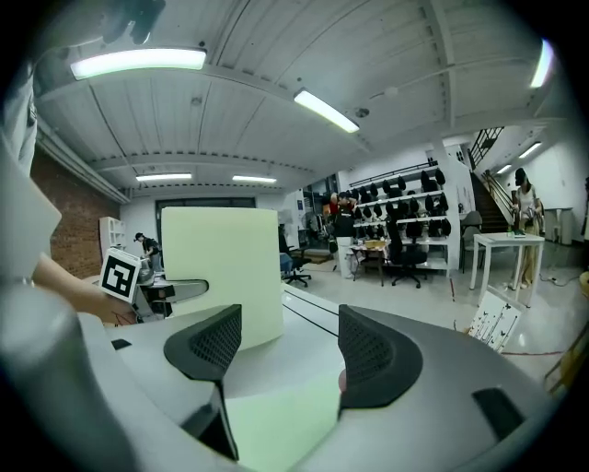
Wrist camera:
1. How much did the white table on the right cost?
Can't tell from the photo.
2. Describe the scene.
A fisheye view looks past two dark, textured gripper fingers at a pale green sheet standing upright on a light surface. Behind it is a large workshop-like room with ceiling strip lights, a brick wall on the left and shelves of dark items at the back. A white table and a staircase are on the right, and a few people are in the background.
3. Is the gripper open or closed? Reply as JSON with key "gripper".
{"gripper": "open"}
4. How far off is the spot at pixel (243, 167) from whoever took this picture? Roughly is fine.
About 305 centimeters.
